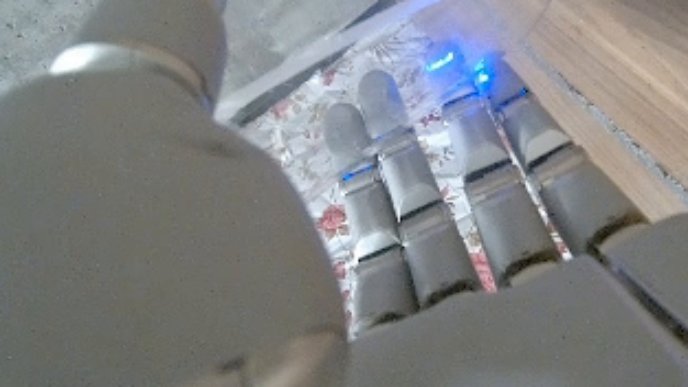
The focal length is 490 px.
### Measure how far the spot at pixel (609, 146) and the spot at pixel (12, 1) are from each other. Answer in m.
Approximately 0.824 meters

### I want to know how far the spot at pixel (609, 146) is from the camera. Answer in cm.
Approximately 31.0 centimeters

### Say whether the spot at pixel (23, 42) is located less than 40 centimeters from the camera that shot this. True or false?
False

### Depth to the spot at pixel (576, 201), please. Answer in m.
Approximately 0.103 meters

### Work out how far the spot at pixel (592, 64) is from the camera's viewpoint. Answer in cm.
Approximately 26.2 centimeters

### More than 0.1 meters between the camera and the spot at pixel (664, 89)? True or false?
True

